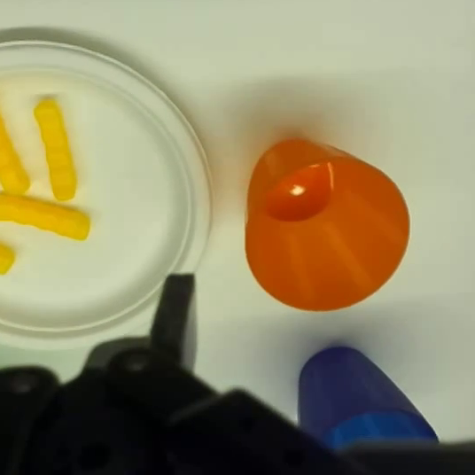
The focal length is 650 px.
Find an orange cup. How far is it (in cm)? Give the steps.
Pixel: (345, 251)
Opposite edges: (247, 203), (402, 259)
Size in the image = sqrt((402 - 247)**2 + (259 - 203)**2) = 165 px
Physical size ~ 7.9 cm
Distance = focal length * physical size / size in the image = 650 * 7.9 / 165 = 31.1 cm
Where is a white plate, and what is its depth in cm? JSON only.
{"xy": [132, 232], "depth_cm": 37.6}
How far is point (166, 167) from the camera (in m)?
0.363
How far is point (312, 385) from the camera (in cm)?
39.8
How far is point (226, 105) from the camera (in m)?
0.354
